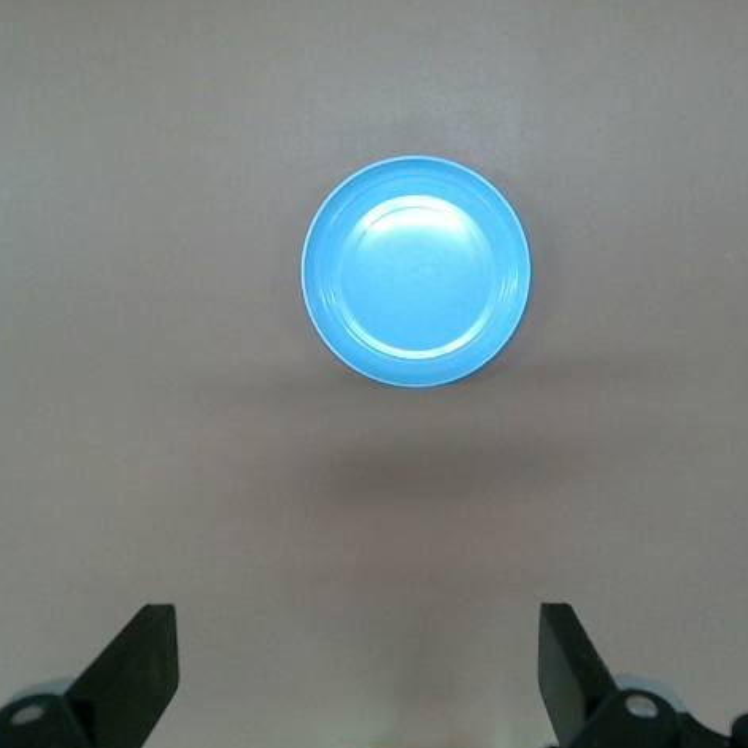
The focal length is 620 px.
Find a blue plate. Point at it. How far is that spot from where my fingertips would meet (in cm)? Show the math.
Where the fingertips would meet: pixel (360, 617), depth ~ 16.4 cm
Blue plate: pixel (416, 266), depth ~ 54.4 cm
Forward = object depth - fingertip depth = 54.4 - 16.4 = 38.0 cm
Right of the fingertips ~ 2.6 cm
Down from the fingertips ~ -16.7 cm
Straight-line distance = sqrt(forward**2 + right**2 + down**2) = sqrt(38.0**2 + 2.6**2 + (-16.7)**2) = 41.6 cm
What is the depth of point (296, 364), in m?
0.578
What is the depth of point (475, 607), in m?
0.623
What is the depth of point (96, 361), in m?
0.590
